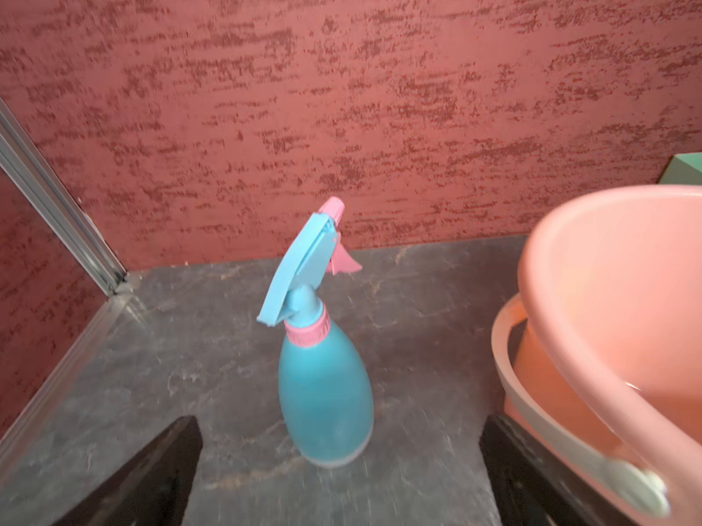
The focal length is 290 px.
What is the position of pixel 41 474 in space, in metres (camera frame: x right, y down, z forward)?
(-0.303, 0.194, 0.280)

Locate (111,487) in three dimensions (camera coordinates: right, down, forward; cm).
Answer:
(-5.3, 4.6, 6.4)

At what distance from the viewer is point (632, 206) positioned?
20.8 centimetres

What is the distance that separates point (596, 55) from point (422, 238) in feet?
0.969

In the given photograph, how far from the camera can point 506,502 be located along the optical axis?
0.281 ft

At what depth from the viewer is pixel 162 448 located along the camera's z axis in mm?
76

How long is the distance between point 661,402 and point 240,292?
0.469 m

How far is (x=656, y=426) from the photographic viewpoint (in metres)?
0.106

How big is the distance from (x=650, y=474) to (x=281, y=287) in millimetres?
167

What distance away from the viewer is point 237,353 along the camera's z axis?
1.188 feet

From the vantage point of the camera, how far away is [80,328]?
471 millimetres

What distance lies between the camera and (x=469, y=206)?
47.6 centimetres

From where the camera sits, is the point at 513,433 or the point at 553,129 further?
the point at 553,129

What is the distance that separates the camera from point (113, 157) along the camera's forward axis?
407 millimetres

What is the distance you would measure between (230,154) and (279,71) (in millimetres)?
127

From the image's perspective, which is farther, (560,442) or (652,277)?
(652,277)

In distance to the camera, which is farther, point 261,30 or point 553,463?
point 261,30

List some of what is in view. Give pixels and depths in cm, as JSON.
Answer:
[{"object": "blue plastic spray bottle", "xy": [324, 387], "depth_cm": 21.0}]
